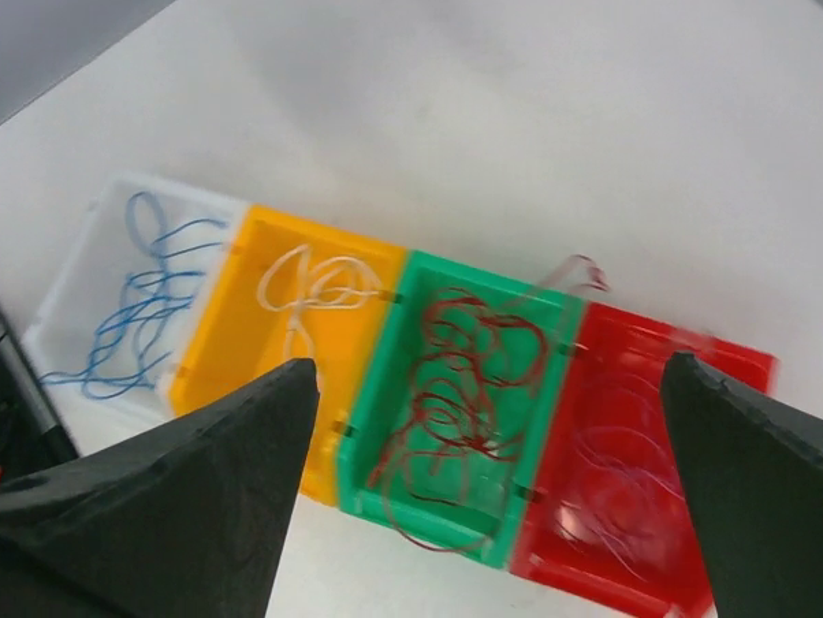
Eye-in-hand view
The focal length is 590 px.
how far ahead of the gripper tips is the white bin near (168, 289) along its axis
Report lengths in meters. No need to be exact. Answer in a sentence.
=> Looking down the gripper's axis, the fingertips are behind the white bin near (168, 289) by 0.23m.
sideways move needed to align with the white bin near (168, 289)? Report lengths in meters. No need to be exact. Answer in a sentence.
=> To line the gripper up with the white bin near (168, 289), it needs to move 0.27m to the left.
